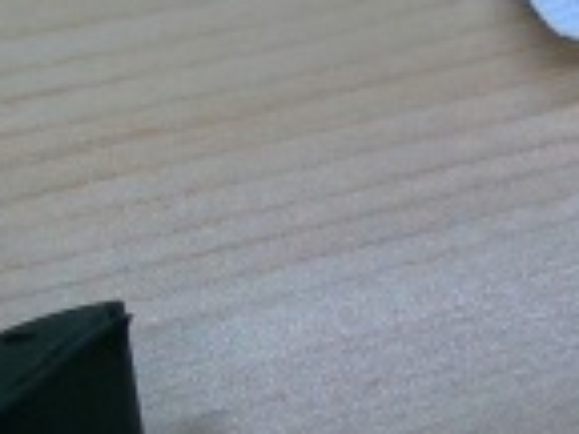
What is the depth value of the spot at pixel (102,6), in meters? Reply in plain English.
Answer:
0.141 m.
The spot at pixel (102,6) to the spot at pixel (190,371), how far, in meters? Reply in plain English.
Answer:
They're about 0.062 m apart.
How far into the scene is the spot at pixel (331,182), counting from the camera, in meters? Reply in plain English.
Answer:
That's 0.118 m.
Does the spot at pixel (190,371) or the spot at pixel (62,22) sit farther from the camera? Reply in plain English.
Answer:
That's the spot at pixel (62,22).
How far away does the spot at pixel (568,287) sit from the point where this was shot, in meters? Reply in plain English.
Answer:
It's about 0.104 m away.
